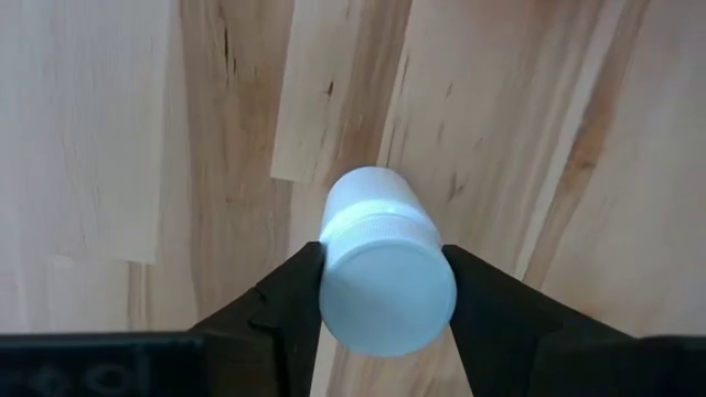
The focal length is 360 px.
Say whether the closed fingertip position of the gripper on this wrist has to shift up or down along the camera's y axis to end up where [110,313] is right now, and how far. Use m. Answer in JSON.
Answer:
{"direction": "down", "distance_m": 0.032}

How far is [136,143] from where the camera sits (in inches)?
5.49

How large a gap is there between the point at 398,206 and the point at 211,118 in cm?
8.6

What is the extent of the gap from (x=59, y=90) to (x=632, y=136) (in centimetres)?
24.1

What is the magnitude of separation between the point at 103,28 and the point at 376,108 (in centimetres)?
10.4

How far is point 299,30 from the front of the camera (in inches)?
5.31

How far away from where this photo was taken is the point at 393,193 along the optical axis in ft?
0.38

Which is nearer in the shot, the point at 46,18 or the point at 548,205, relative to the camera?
the point at 46,18

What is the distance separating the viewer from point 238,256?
15.8cm

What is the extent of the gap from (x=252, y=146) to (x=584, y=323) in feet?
0.41

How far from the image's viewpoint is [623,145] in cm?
16.5

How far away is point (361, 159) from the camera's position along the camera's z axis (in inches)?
5.99

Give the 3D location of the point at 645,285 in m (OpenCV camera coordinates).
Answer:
(0.157, 0.045, 0.191)

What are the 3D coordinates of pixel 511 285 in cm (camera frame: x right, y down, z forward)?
(3.4, 1.8, 7.7)

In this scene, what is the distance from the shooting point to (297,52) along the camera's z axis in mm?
137

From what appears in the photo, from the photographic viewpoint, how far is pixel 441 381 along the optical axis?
0.635ft

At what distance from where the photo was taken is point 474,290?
8.1 cm

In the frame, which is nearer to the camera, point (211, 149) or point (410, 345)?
point (410, 345)

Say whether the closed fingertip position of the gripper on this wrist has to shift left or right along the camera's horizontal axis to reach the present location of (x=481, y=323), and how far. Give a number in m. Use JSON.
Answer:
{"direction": "right", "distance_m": 0.018}

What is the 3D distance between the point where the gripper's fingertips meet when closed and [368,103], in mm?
70

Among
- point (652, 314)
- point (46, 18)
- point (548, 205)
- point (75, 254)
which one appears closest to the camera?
point (46, 18)

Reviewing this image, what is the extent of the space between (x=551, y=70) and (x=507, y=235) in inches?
2.99

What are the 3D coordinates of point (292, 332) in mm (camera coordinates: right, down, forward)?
(-12, 25, 69)

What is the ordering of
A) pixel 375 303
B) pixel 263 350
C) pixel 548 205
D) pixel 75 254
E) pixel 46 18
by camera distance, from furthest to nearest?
1. pixel 548 205
2. pixel 75 254
3. pixel 46 18
4. pixel 375 303
5. pixel 263 350

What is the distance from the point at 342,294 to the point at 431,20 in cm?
11.2

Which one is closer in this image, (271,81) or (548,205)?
(271,81)

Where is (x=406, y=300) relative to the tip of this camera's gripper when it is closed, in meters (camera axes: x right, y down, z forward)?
(0.003, 0.006, -0.021)
